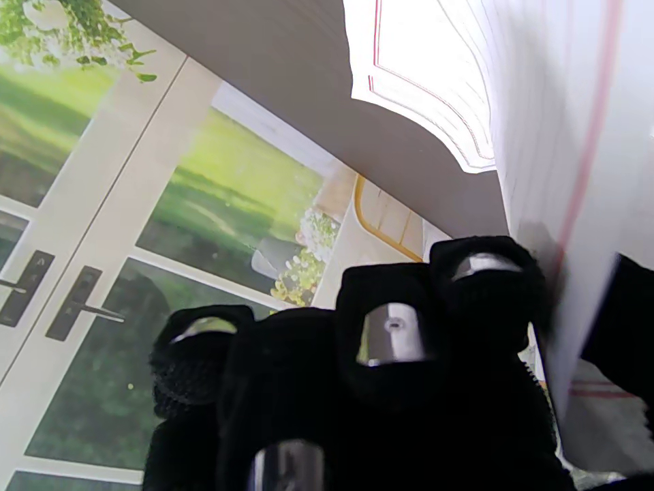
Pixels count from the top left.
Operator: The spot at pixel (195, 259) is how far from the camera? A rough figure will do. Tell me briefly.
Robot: 0.44 m from the camera.
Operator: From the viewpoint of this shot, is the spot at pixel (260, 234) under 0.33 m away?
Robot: No
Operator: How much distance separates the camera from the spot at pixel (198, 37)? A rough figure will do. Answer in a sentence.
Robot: That's 0.36 m.
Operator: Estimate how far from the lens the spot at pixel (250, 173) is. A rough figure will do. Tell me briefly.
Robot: 0.47 m from the camera.
